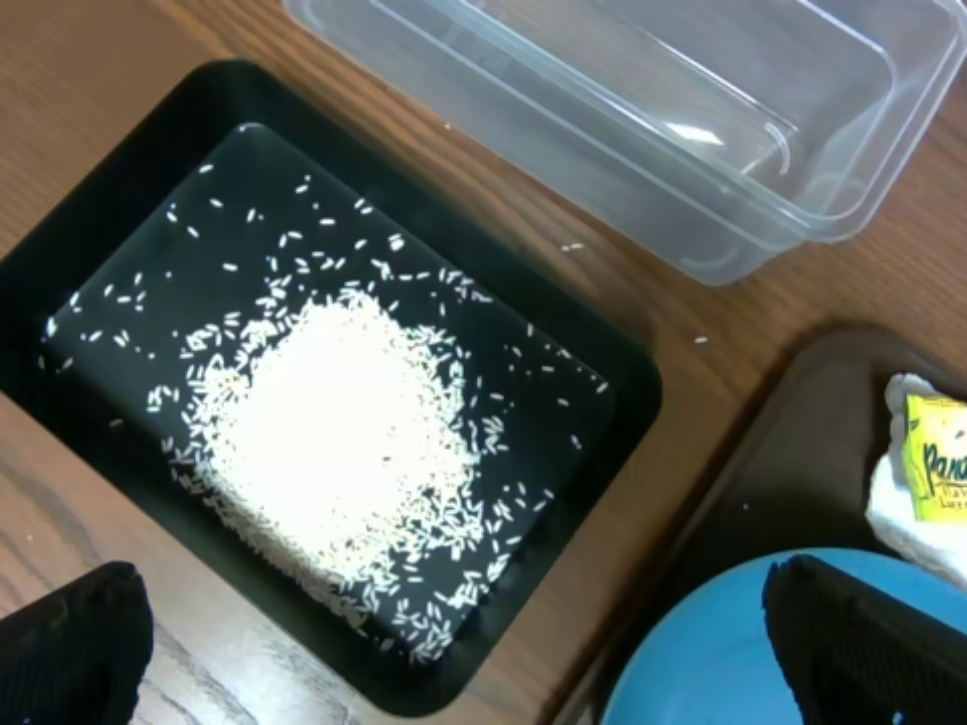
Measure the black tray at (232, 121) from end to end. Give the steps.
Real span ≈ 28.0 cm
Endpoints: (85, 179), (550, 561)
Span in pixels = √((550 − 85)² + (561 − 179)²) = 602 px
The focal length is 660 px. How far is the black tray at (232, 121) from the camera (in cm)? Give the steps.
Distance from the camera = focal length × real span ÷ span in pixels = 660 × 28.0 ÷ 602 = 30.7 cm
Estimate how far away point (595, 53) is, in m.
0.37
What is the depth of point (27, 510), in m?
0.30
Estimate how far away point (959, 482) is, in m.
0.29
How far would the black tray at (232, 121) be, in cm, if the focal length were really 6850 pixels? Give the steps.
Distance from the camera = focal length × real span ÷ span in pixels = 6850 × 28.0 ÷ 602 = 318.6 cm
